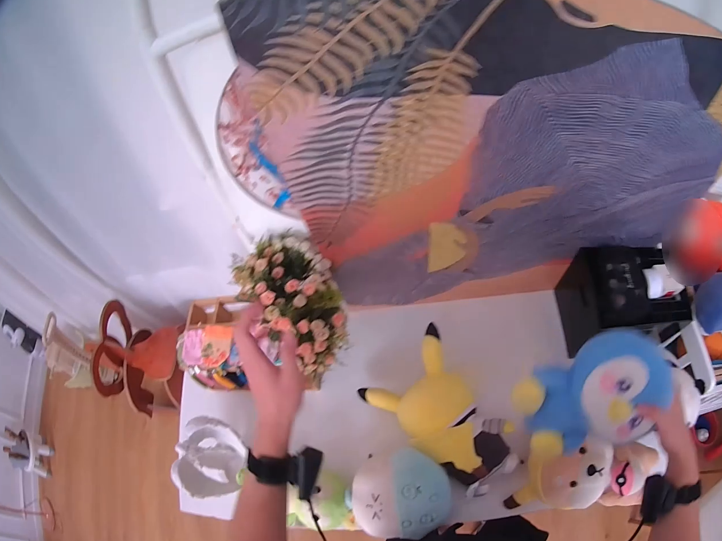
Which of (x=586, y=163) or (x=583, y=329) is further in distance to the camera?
(x=583, y=329)

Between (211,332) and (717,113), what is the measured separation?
3.502ft

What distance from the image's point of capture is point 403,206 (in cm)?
56.9

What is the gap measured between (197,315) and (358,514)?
0.608m

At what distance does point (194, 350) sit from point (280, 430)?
1.516ft

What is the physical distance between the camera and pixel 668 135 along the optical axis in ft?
1.196

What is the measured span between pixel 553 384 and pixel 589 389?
0.052m

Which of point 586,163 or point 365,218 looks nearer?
point 586,163

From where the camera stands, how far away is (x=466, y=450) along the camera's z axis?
23.65 inches

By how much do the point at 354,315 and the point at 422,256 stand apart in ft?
0.740

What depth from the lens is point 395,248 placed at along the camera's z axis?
68.4cm

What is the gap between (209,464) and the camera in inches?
26.88

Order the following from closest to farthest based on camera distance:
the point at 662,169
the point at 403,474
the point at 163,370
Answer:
the point at 662,169 → the point at 403,474 → the point at 163,370

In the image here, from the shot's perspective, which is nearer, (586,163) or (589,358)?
(589,358)

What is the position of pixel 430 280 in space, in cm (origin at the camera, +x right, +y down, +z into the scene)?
(16.1, 2.4, 81.4)

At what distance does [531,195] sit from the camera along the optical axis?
532 millimetres

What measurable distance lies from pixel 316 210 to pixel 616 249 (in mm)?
666

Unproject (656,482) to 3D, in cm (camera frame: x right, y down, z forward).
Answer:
(35.5, 26.0, 26.1)

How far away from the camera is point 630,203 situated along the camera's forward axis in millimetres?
529

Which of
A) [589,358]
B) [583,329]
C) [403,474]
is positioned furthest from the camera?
[583,329]

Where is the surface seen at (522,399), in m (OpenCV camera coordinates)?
(0.206, 0.168, 0.402)

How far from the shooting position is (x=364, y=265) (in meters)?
0.731

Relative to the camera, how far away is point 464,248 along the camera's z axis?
68.9 centimetres
